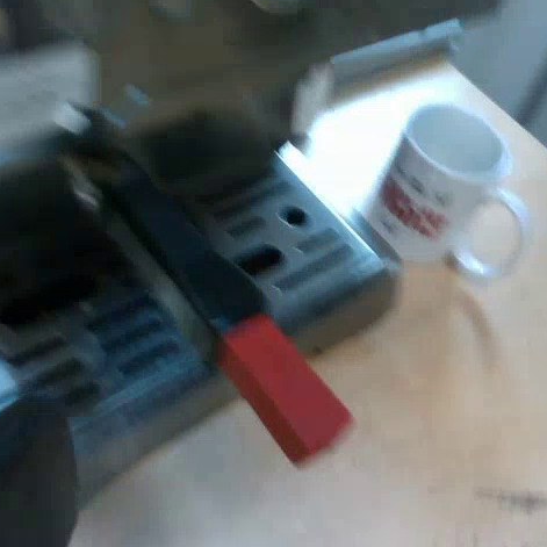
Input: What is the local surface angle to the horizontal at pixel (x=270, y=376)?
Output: about 3°
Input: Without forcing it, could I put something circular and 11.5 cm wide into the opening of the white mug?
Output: no
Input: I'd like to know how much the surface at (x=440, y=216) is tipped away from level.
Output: about 78°
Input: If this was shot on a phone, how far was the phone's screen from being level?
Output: about 39°
